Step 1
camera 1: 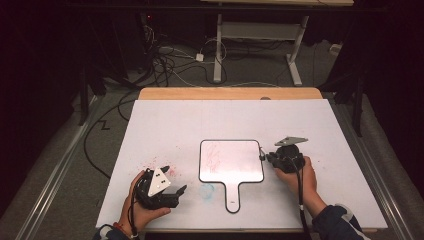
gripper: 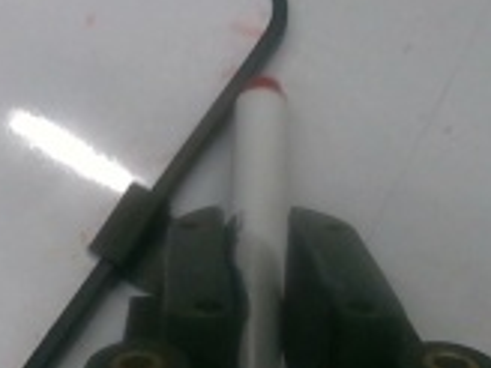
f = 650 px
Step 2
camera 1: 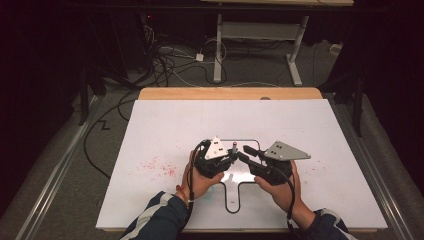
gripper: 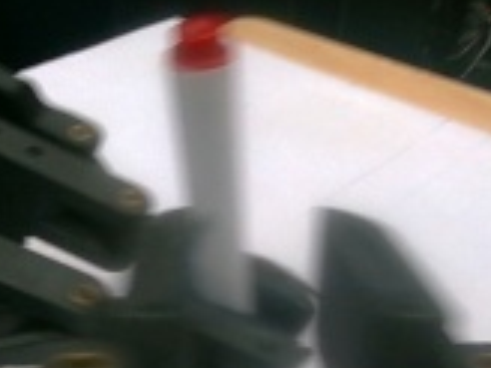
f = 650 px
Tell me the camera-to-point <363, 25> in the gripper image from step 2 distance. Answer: 158.8 centimetres
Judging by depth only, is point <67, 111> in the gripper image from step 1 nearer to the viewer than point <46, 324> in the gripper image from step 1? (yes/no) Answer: No
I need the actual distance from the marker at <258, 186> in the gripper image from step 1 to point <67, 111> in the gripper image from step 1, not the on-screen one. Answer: 4.8 centimetres
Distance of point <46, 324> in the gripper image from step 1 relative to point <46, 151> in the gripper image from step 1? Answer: 3.6 centimetres
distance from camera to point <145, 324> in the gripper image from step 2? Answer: 7.4 centimetres
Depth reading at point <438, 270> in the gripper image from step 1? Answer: 12.6 centimetres
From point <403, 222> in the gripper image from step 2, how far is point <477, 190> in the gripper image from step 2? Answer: 6.0 centimetres
